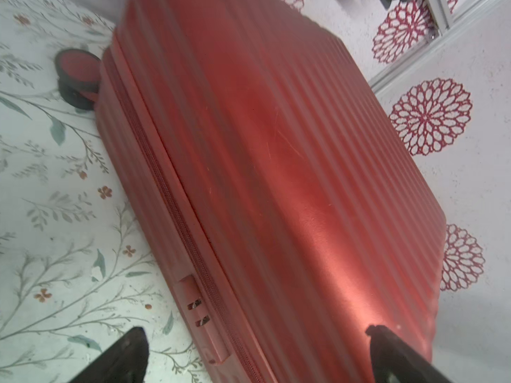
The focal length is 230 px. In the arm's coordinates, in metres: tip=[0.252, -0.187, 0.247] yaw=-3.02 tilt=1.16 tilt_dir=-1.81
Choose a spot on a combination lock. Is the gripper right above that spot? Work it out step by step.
Combination lock: pixel (199, 316)
Where the gripper would land: (124, 354)
Offset right in the image: about 0.040 m
Offset up in the image: about 0.028 m
Image right, in the arm's axes = (cos(yaw), sin(yaw)) = (cos(-3.02), sin(-3.02)) = (-0.993, -0.121)
Image up, in the arm's axes = (-sin(yaw), cos(yaw)) = (0.121, -0.993)
Move = offset right * image right + offset up * image up = 0.040 * (-0.993, -0.121) + 0.028 * (0.121, -0.993) = (-0.036, -0.033) m
New position = tip + move = (0.252, -0.187) + (-0.036, -0.033) = (0.216, -0.220) m
Distance to move = sqrt((-0.036)^2 + (-0.033)^2) = 0.049 m
Lined up (within 0.02 m)? 0.049 >= 0.02, so no
